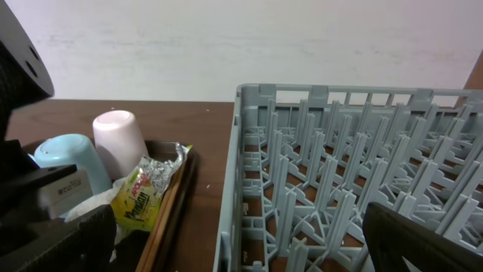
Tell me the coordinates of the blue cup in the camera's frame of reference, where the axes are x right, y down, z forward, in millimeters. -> (-196, 17, 278)
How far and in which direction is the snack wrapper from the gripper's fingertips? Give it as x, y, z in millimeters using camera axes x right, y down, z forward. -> (-125, 46, 203)
